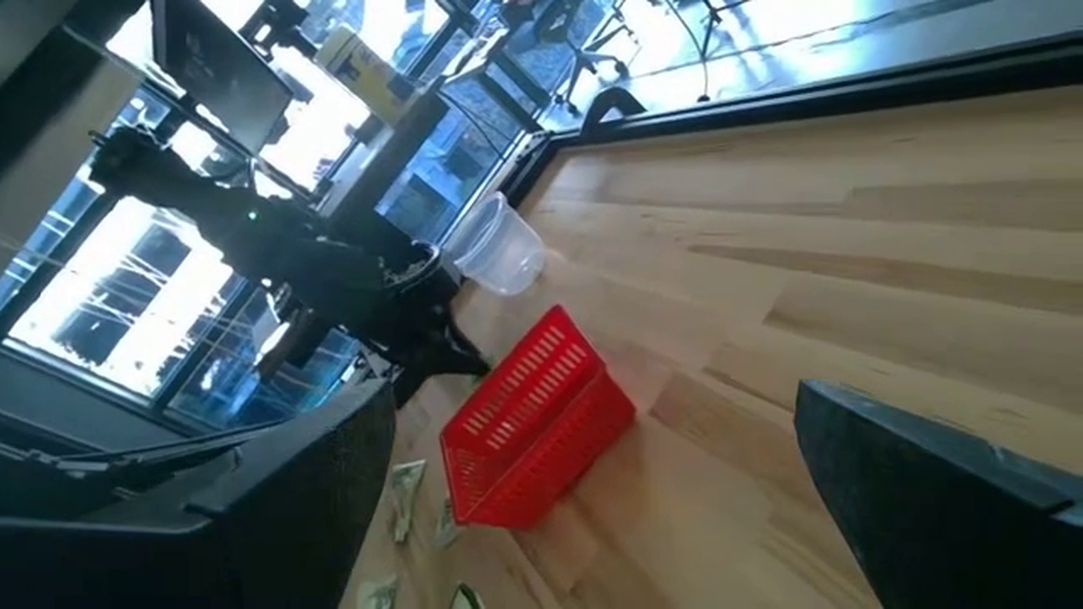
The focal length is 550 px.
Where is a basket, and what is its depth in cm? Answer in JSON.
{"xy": [572, 416], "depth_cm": 36.4}
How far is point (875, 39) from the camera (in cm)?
182.7
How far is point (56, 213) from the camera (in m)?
2.645
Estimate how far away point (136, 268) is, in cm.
283.2
